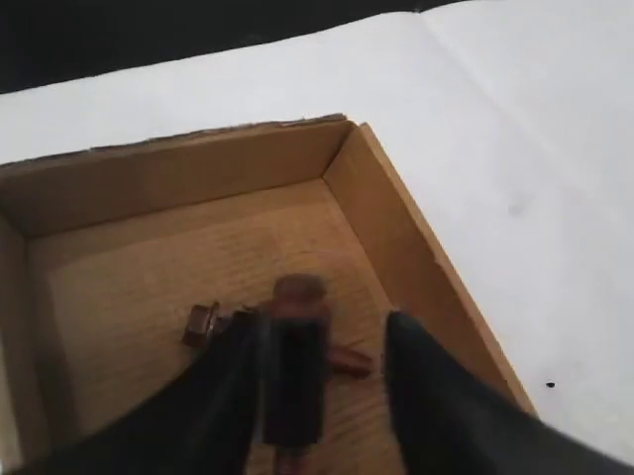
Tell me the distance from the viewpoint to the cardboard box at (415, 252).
approximately 19.8 centimeters
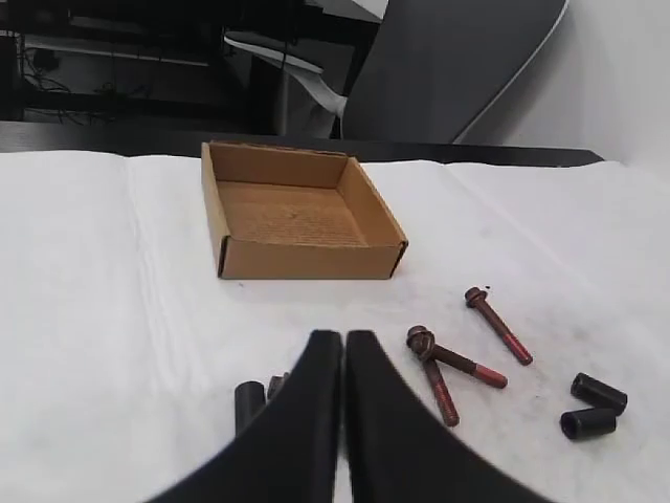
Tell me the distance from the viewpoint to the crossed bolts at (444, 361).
approximately 36.4 centimeters
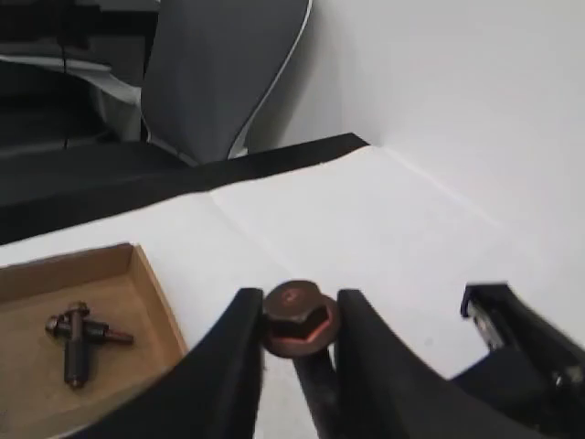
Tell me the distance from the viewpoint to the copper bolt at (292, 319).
approximately 9.9 centimeters
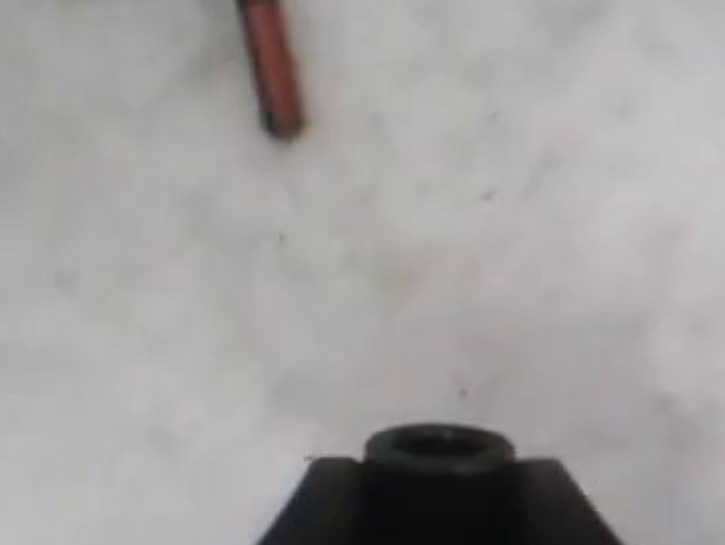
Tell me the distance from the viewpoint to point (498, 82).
approximately 22.5 centimeters
